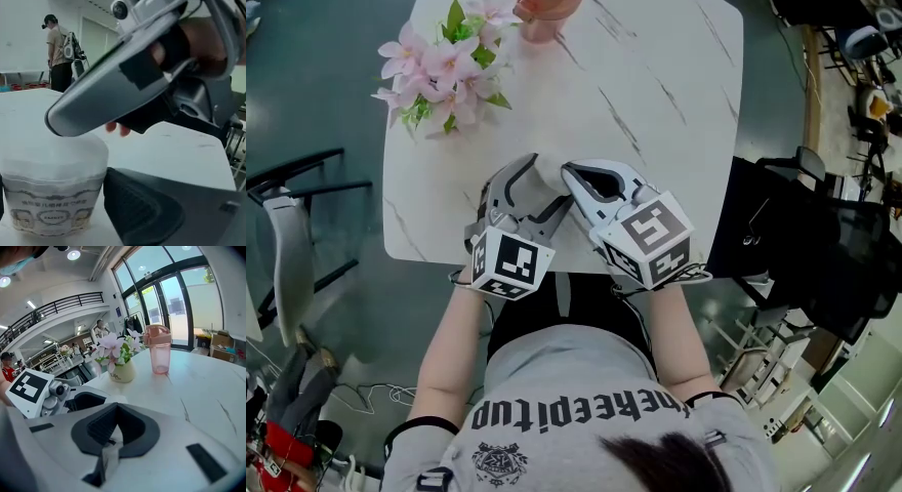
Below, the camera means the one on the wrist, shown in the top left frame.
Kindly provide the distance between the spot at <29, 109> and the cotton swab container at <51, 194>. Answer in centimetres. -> 34.4 centimetres
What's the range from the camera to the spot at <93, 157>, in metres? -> 0.074 metres
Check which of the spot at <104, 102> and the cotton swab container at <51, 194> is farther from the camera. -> the spot at <104, 102>
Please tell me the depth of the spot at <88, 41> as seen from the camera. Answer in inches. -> 143.3 inches
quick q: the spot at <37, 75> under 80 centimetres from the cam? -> no
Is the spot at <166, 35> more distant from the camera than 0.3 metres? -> no
